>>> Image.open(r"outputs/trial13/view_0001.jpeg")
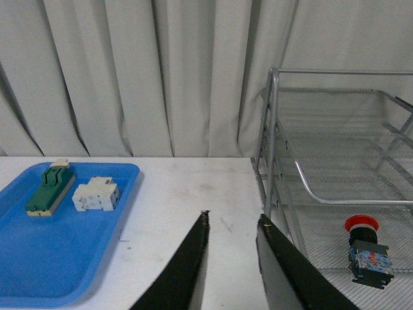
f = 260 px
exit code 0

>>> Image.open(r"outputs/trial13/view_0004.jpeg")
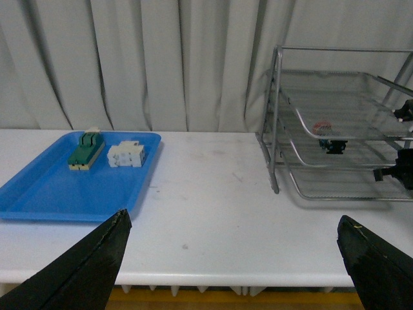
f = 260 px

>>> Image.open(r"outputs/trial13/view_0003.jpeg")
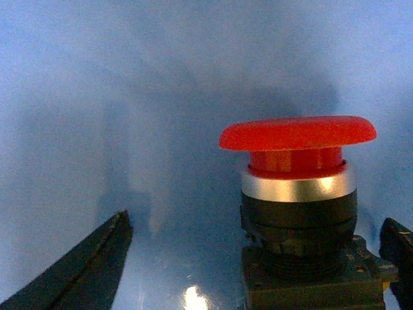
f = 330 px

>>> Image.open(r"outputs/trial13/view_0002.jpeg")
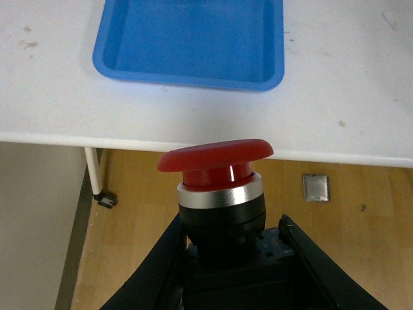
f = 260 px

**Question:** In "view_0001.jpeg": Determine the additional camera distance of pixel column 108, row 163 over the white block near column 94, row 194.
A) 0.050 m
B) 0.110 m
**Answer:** B) 0.110 m

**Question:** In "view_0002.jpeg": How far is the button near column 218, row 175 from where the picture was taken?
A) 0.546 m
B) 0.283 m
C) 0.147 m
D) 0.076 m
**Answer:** D) 0.076 m

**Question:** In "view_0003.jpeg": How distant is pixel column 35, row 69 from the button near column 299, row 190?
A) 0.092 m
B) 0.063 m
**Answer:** A) 0.092 m

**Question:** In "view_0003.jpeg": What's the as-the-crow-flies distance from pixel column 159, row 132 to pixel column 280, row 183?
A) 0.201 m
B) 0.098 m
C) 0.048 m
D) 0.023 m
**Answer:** C) 0.048 m

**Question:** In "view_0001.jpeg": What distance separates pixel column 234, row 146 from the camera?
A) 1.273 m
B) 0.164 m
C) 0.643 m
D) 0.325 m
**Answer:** C) 0.643 m

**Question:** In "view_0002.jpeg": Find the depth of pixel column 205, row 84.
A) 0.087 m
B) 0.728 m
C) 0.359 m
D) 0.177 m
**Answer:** C) 0.359 m

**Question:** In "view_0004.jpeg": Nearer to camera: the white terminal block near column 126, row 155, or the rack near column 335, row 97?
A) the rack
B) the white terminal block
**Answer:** B) the white terminal block

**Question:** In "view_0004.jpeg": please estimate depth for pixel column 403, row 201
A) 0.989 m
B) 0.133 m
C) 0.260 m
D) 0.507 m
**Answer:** D) 0.507 m

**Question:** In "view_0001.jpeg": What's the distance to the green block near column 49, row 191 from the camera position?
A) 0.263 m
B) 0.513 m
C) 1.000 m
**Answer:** B) 0.513 m

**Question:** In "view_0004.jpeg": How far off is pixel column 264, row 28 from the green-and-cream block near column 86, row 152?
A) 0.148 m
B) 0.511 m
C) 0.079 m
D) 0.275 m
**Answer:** B) 0.511 m

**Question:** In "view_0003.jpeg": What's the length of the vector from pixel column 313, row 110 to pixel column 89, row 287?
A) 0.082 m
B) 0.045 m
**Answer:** A) 0.082 m

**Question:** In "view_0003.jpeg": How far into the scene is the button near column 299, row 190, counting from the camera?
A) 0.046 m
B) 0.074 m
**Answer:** B) 0.074 m

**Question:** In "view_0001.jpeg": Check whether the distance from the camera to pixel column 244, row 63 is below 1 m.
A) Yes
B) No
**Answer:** A) Yes

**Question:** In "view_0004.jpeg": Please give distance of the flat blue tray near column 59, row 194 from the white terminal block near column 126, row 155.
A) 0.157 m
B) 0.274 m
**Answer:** A) 0.157 m

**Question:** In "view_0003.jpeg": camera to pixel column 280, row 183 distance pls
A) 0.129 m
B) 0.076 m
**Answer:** B) 0.076 m

